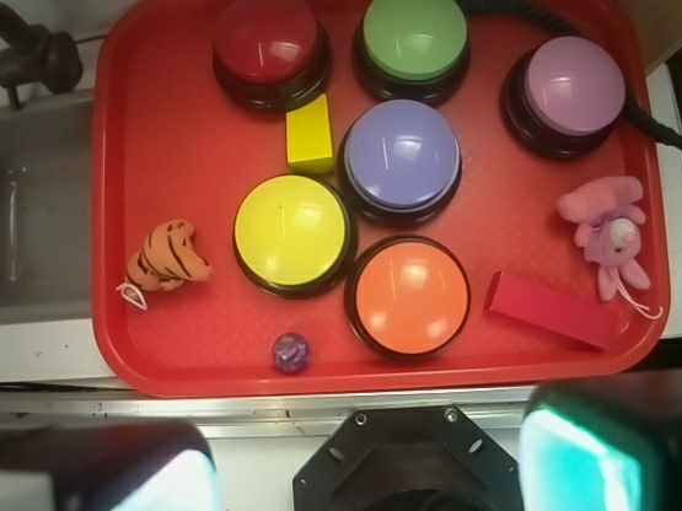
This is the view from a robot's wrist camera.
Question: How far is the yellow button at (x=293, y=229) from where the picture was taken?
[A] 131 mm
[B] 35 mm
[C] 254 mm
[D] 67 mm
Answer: C

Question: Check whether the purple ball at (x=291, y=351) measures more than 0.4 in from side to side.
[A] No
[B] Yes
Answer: B

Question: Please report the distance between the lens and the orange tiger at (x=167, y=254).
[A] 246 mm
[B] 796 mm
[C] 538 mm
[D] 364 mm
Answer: A

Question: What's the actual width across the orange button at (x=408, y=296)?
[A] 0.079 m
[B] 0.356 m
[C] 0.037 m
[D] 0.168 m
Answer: A

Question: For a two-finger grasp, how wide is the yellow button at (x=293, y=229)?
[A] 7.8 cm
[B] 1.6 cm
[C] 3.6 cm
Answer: A

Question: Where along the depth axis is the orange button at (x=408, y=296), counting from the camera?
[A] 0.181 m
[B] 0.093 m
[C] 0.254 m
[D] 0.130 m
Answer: C

